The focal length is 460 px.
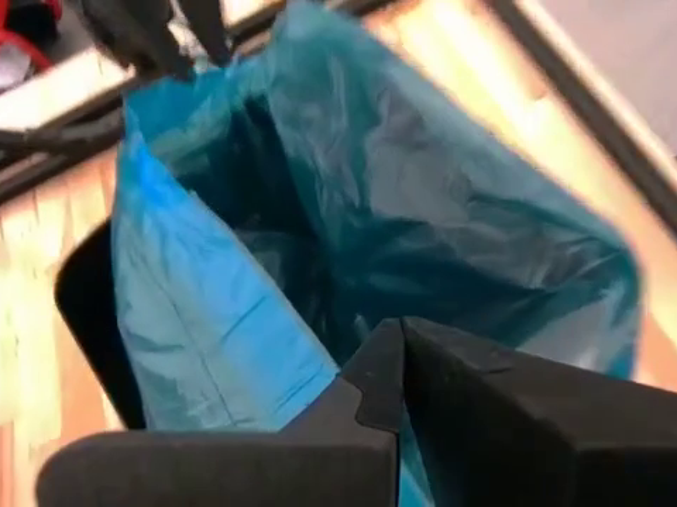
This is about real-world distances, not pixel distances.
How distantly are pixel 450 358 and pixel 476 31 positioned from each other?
0.518 meters

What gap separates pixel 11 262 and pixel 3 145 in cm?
13.6

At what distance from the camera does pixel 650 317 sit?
14.03 inches

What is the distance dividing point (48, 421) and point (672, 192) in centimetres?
62.4

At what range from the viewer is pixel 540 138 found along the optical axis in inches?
17.08

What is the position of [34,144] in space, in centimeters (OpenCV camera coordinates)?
(-34.6, -12.5, 52.9)

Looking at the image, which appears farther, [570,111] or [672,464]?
[570,111]

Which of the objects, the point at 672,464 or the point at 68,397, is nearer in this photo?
the point at 672,464

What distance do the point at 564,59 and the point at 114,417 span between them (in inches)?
22.28

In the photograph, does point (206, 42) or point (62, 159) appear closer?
point (206, 42)

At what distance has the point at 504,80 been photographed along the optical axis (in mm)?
466

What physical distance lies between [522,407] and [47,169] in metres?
0.657

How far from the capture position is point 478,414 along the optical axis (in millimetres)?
62

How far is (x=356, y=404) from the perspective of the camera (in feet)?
0.197

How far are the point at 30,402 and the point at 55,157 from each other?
29.0cm

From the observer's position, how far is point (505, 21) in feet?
1.594

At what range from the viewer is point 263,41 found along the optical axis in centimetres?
56.9

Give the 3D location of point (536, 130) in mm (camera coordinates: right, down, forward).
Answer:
(195, -121, 438)

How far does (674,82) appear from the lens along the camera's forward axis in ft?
4.035

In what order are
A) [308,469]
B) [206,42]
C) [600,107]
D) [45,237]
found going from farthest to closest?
[45,237] > [600,107] > [206,42] > [308,469]

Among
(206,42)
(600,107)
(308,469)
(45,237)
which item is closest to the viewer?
(308,469)

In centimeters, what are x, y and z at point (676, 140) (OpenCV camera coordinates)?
(90.4, -30.4, 117.4)

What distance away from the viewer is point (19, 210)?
1.897 ft
